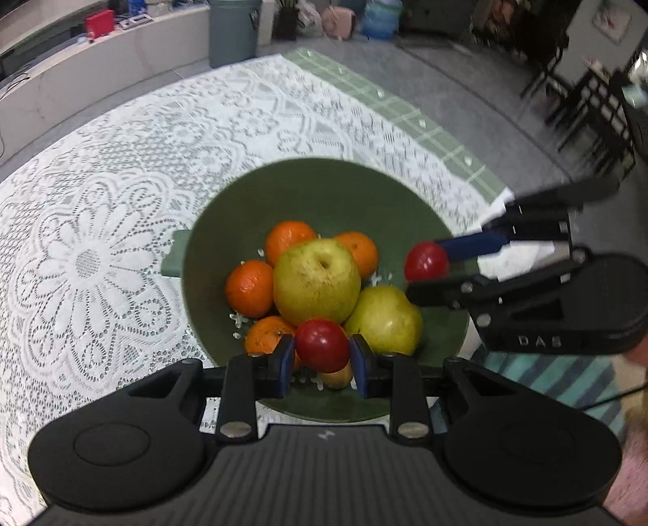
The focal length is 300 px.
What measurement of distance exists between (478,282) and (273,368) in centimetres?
10.9

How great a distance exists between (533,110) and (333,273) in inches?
112.20

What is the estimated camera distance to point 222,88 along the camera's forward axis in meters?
0.408

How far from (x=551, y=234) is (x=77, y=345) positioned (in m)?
0.375

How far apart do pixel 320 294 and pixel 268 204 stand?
9.9cm

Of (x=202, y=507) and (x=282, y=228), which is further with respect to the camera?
(x=282, y=228)

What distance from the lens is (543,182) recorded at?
1289mm

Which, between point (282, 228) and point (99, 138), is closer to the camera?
point (282, 228)

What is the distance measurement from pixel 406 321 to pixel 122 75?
62.66 inches

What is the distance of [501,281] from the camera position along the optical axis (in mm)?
129

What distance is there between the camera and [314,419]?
0.464 ft

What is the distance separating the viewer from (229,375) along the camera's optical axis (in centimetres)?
8.7

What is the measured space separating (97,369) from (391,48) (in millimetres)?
2405

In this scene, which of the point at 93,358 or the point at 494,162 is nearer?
the point at 93,358

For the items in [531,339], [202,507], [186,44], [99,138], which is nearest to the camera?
[202,507]

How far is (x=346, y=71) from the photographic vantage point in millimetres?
504

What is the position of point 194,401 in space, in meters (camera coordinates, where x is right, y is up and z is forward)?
(-0.040, -0.040, 0.080)

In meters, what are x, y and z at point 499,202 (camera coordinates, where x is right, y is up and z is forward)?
(0.261, 0.101, 0.393)

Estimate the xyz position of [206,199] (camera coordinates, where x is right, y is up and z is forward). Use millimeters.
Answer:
(-126, 75, 297)

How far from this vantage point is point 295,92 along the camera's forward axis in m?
0.429

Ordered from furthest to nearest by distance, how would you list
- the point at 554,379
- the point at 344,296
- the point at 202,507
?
the point at 554,379
the point at 344,296
the point at 202,507

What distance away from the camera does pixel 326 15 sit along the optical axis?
1500 mm

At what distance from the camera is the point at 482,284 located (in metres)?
0.140
